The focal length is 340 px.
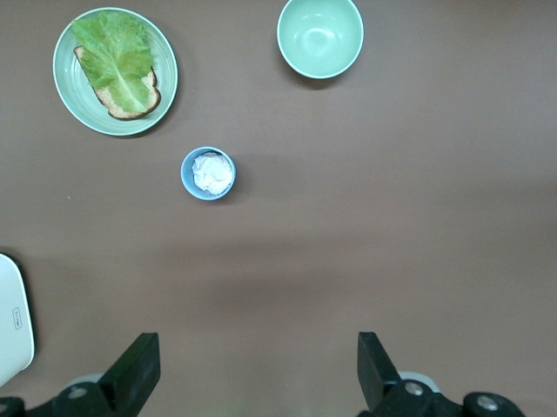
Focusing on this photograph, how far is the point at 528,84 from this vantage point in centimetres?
59.0

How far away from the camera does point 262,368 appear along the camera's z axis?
0.66 meters

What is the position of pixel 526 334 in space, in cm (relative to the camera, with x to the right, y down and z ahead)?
(48.7, 24.2, 66.3)

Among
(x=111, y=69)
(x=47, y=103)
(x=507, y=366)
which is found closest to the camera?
(x=111, y=69)

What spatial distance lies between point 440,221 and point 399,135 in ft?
0.59

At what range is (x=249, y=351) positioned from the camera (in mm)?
650

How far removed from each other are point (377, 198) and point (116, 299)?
1.700 ft

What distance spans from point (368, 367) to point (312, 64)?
0.53 m

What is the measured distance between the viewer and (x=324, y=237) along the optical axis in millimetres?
621

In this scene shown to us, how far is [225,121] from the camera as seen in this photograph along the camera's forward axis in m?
0.58

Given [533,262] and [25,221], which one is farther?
[533,262]

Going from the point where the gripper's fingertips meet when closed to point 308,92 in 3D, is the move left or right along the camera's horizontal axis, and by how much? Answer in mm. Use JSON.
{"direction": "right", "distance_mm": 57}

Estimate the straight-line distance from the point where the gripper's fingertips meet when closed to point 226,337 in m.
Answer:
0.52

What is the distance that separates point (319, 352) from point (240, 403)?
19.0cm

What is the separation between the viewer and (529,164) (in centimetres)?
61.2

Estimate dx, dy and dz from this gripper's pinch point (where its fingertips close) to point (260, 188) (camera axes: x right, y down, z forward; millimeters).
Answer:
(-27, -106, 440)

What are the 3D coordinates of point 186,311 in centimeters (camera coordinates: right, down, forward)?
(-17.8, 18.7, 63.4)

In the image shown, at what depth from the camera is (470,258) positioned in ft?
2.08

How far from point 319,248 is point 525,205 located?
392 mm

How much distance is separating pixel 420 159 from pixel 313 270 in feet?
0.92

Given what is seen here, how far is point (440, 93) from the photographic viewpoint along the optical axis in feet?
1.93

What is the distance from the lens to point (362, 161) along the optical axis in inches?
23.69

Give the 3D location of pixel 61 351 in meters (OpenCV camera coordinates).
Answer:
(-0.420, 0.266, 0.638)

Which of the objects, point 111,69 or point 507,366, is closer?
point 111,69

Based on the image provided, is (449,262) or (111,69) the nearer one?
(111,69)

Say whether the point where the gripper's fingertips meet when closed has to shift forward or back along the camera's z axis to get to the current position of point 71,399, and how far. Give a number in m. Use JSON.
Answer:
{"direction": "back", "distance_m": 0.064}

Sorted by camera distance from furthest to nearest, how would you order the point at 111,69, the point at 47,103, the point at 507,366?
the point at 507,366 > the point at 47,103 > the point at 111,69
